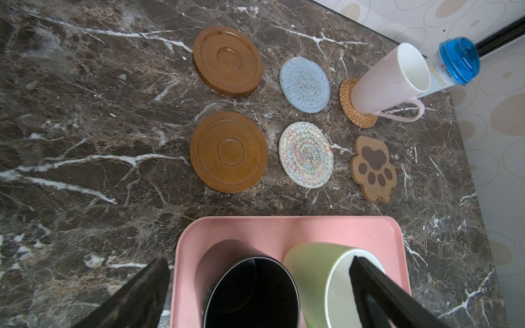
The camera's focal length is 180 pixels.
**Question:** If the gripper moved a little to the right in this view, would it get closer to the whitish woven round seen at <305, 154>?
**Answer:** Yes.

**Question:** After applying np.flipud to the image, which would appear lower, the blue-grey round seen at <304, 85> or the whitish woven round seen at <305, 154>?
**Answer:** The blue-grey round.

